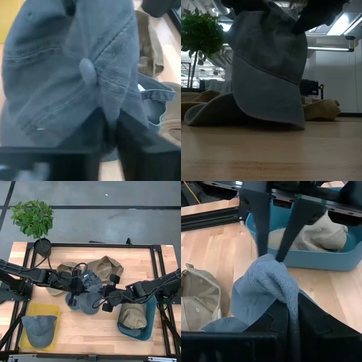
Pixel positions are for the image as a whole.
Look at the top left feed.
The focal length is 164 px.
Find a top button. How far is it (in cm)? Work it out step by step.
Location: (87, 70)
Edge pixels: (83, 58), (93, 87)
Apparent span = sqrt((93 - 83)**2 + (87 - 58)**2) = 31 px
Real span ~ 1.7 cm
Depth = focal length * real span / apparent span = 164 * 1.7 / 31 = 9.0 cm
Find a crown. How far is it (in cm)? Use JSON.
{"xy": [68, 75], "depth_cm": 11.3}
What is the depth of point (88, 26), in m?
0.093
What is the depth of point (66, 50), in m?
0.116
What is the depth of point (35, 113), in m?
0.126
